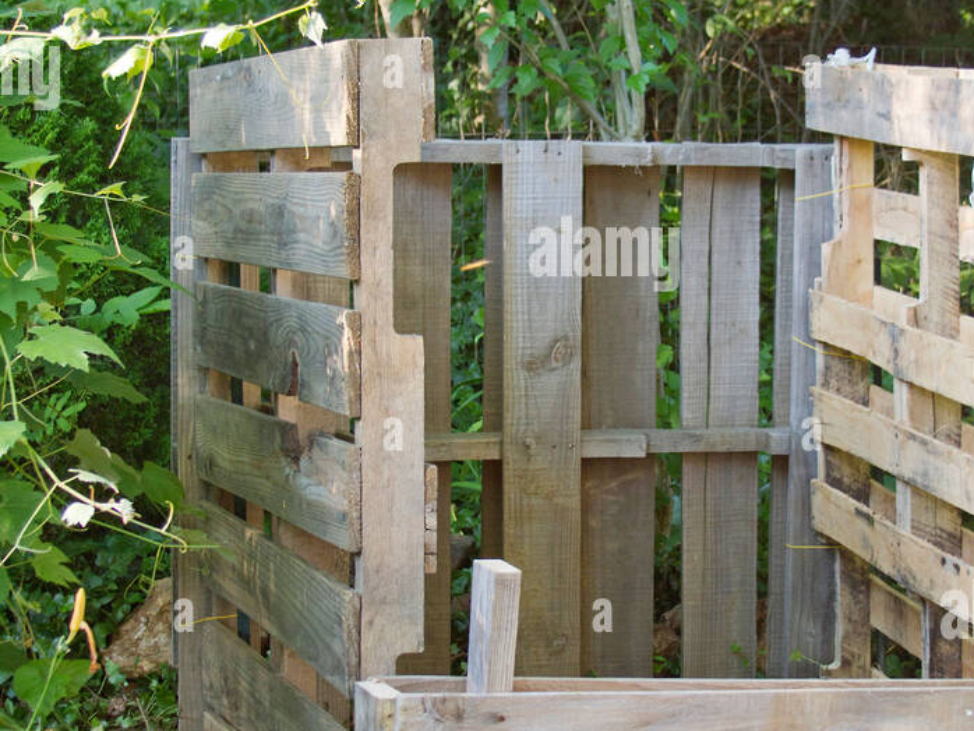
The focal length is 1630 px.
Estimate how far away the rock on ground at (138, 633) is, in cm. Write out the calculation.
Endpoints: (171, 581), (105, 661)
Real size ≈ 34.1 cm
Size in the image = √((171 − 105)² + (661 − 581)²) = 104 px
Distance = focal length × real size / size in the image = 1630 × 34.1 / 104 = 534.5 cm
